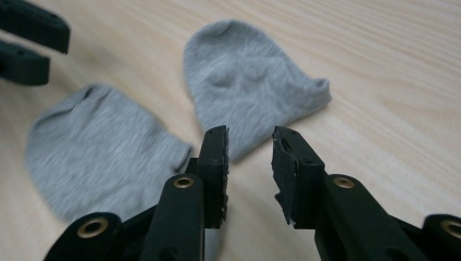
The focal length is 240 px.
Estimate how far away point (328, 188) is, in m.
0.07
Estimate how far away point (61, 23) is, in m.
0.15
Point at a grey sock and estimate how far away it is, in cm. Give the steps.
Pixel: (253, 92)
Opposite edges: (195, 109), (284, 53)
Apparent size = √((284 − 195)² + (109 − 53)²) = 105 px
True size ≈ 7.6 cm
Distance from the camera = focal length × true size / apparent size = 240 × 7.6 / 105 = 17.4 cm
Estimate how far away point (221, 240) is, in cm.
12.6
